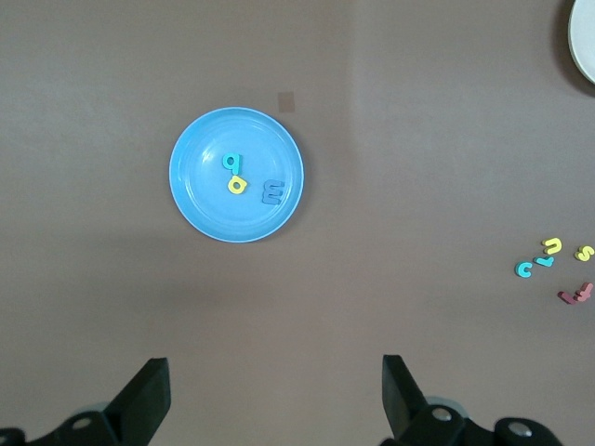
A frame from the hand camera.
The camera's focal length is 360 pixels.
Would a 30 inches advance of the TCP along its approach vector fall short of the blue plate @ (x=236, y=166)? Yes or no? no
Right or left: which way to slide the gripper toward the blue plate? left
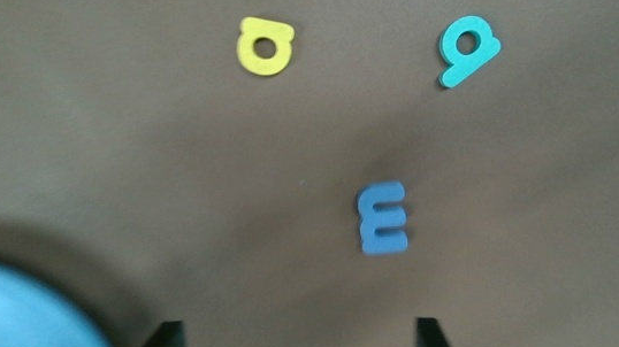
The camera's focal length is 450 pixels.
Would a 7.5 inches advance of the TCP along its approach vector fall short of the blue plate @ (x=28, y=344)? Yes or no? no
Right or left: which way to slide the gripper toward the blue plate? left
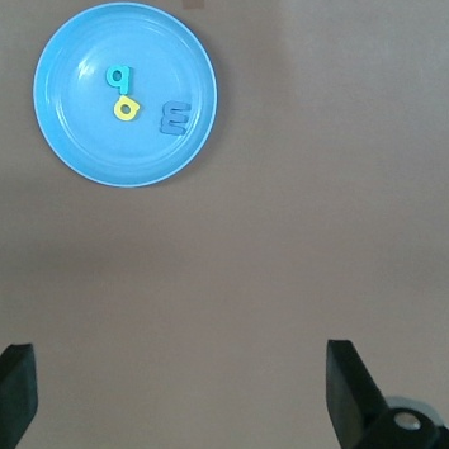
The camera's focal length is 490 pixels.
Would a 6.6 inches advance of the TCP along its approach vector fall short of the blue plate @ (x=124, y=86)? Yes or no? yes
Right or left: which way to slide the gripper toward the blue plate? left
